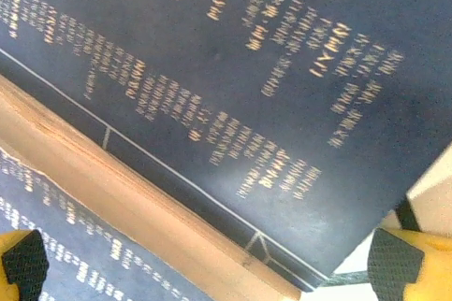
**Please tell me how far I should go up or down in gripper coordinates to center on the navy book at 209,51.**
4.8 cm up

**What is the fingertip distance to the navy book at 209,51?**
roughly 4.9 cm

